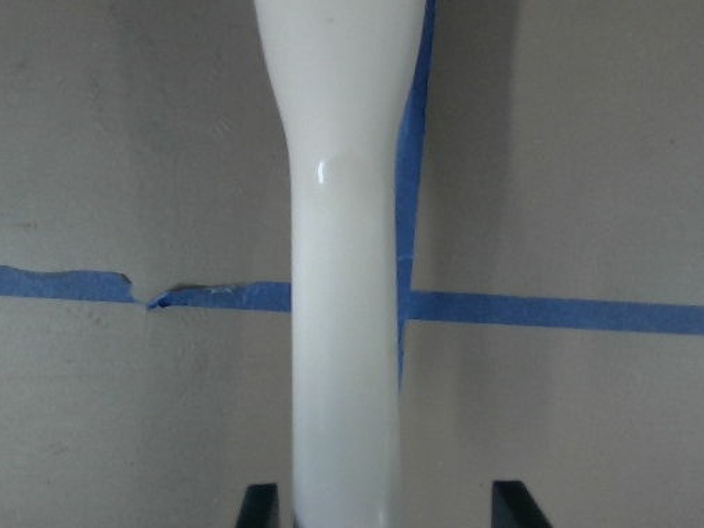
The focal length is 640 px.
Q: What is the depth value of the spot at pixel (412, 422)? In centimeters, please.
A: 21.6 centimeters
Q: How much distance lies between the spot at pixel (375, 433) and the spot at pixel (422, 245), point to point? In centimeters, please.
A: 8.1 centimeters
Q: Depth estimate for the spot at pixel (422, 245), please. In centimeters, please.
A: 20.1 centimeters
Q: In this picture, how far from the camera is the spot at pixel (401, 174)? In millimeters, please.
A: 196 millimeters
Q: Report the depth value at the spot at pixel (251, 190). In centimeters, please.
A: 19.6 centimeters
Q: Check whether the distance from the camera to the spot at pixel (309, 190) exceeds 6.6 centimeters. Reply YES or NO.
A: YES
